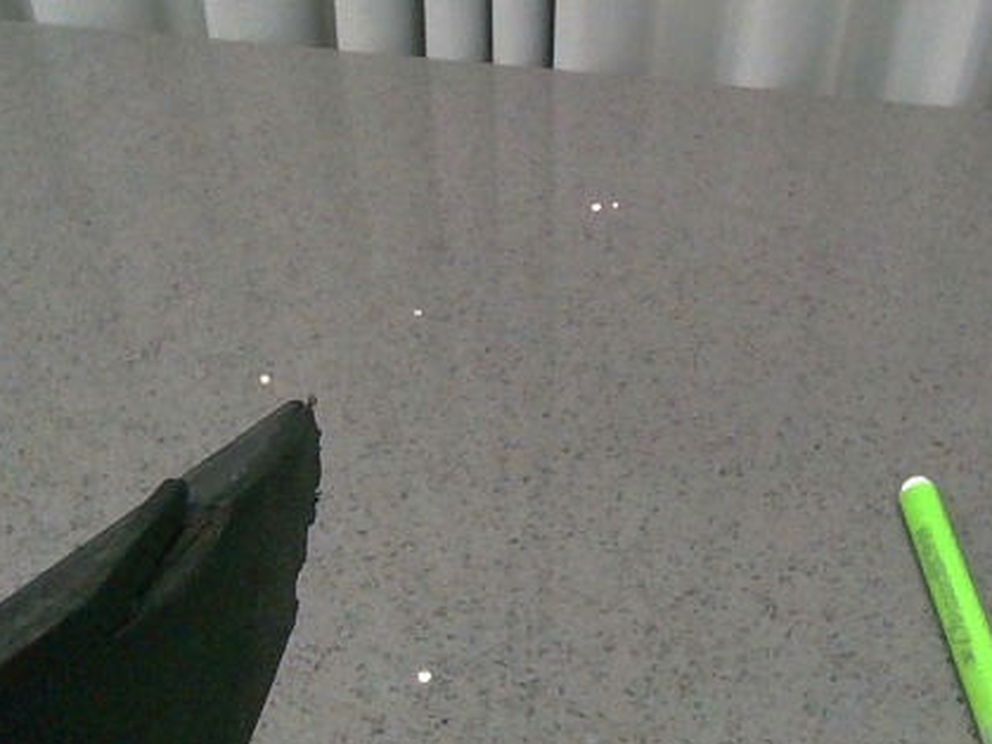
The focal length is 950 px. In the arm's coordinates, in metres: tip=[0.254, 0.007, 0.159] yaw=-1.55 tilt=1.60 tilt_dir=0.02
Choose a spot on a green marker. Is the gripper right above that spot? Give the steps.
Green marker: pixel (971, 631)
Where the gripper would land: below the image
Error right in the image: about 0.119 m
Error up in the image: about 0.140 m
Image right, in the arm's axes = (cos(yaw), sin(yaw)) = (cos(-1.55), sin(-1.55)) = (0.021, -1.000)
Image up, in the arm's axes = (-sin(yaw), cos(yaw)) = (1.000, 0.021)
Move = error right * image right + error up * image up = 0.119 * (0.021, -1.000) + 0.140 * (1.000, 0.021) = (0.142, -0.116) m
Target = tip + move = (0.254, 0.007) + (0.142, -0.116) = (0.396, -0.109) m
Distance to move = sqrt(0.142^2 + (-0.116)^2) = 0.183 m
Lined up (within 0.02 m)? 0.183 >= 0.02, so no
